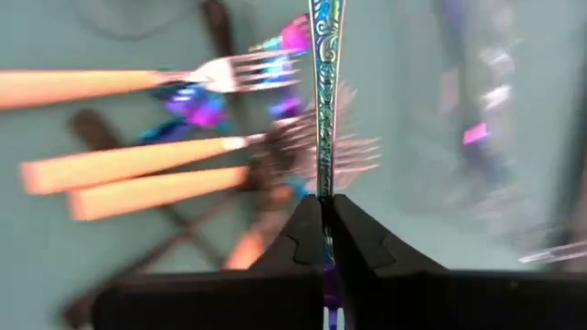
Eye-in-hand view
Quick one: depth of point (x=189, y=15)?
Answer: about 203 millimeters
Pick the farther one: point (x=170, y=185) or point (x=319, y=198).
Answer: point (x=170, y=185)
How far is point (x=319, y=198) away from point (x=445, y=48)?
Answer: about 273 millimeters
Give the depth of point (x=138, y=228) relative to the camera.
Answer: about 193 millimeters
